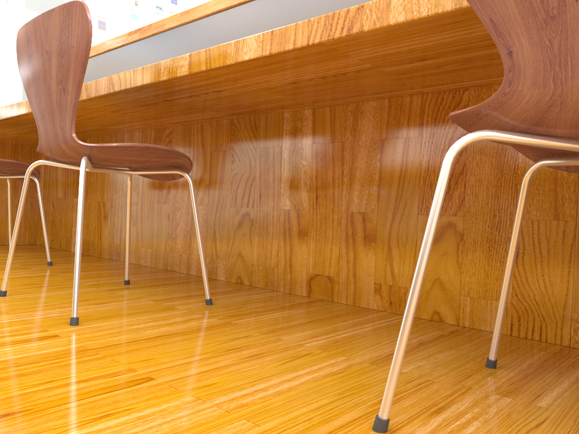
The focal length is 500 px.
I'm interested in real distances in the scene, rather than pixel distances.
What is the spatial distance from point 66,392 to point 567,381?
76 cm

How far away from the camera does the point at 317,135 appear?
1.47m

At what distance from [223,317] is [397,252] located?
47 cm

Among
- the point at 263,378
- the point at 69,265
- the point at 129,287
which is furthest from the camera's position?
the point at 69,265

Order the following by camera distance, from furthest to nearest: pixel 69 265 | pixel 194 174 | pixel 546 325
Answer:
1. pixel 69 265
2. pixel 194 174
3. pixel 546 325

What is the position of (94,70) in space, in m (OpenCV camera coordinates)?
(-0.96, -0.72, 2.47)

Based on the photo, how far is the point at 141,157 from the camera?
1.19 meters

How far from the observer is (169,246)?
1950 millimetres

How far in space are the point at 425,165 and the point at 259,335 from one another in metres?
0.59

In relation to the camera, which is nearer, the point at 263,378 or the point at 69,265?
the point at 263,378

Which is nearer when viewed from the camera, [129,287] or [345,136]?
[345,136]

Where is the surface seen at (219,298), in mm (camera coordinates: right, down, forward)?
(-197, 229, 1413)

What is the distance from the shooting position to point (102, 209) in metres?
2.31

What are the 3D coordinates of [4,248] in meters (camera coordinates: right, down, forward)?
(-1.45, 0.16, 2.54)

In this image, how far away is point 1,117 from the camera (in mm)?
1928

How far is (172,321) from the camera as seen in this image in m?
1.11

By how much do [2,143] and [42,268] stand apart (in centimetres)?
114

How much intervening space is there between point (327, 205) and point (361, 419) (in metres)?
0.86

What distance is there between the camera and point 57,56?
3.67 ft

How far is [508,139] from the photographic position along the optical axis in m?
0.57

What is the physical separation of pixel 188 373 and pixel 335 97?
2.72ft

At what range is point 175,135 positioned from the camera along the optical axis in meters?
1.94
